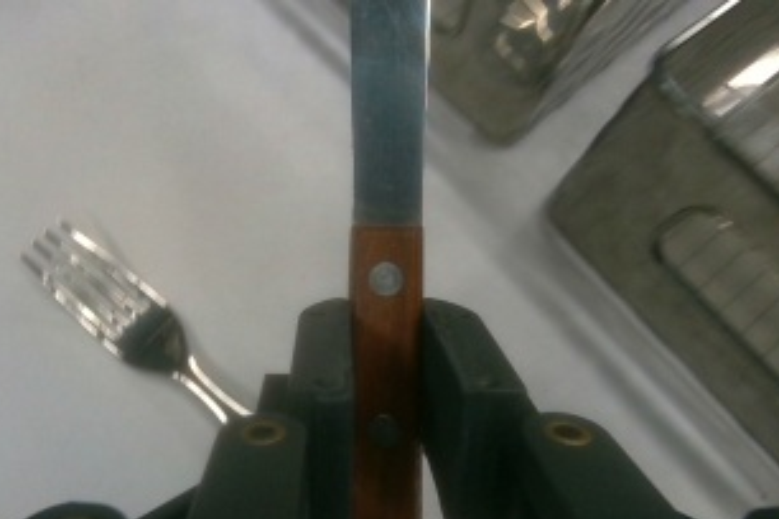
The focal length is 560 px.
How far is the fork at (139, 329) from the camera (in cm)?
18.9
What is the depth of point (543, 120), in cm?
22.1
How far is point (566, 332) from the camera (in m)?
0.197
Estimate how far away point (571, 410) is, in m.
0.189
